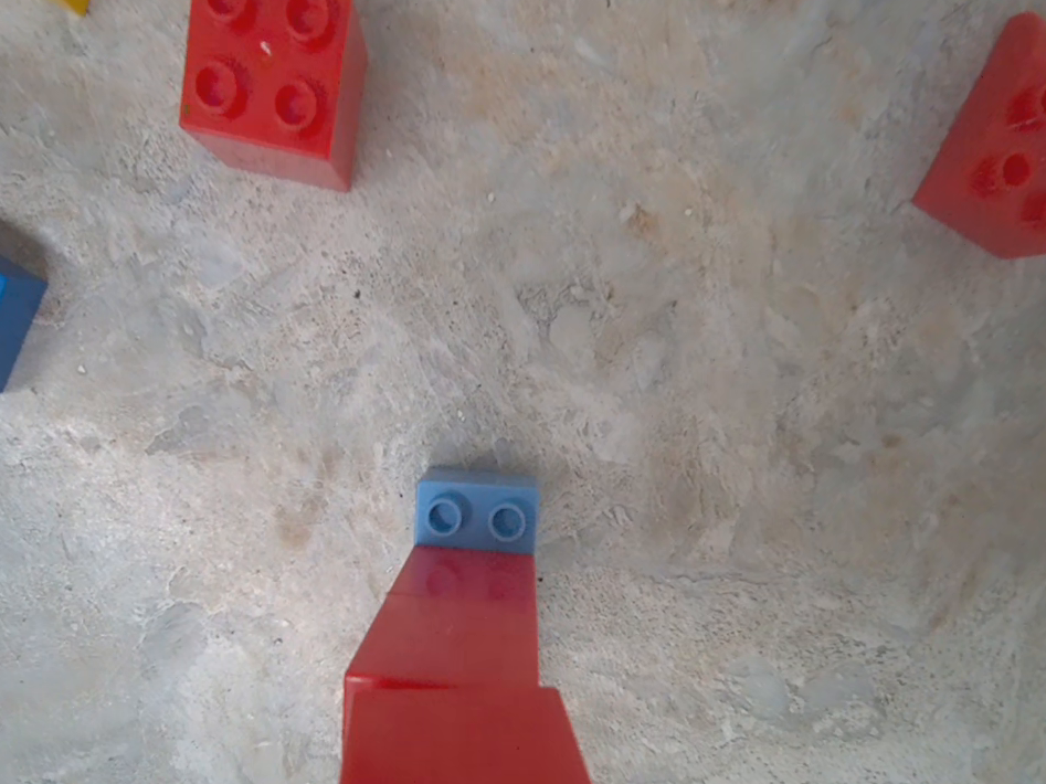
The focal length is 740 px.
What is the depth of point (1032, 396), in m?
0.21
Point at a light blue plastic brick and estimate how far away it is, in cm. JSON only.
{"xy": [475, 507], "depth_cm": 19.3}
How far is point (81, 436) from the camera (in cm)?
20.4
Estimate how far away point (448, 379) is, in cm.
20.5
